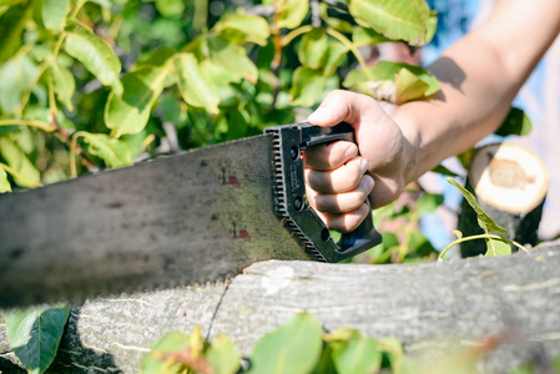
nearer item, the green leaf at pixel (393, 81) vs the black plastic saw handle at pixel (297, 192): black plastic saw handle
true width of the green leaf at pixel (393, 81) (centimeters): 3.9
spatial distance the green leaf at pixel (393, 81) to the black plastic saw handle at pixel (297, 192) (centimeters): 21.4
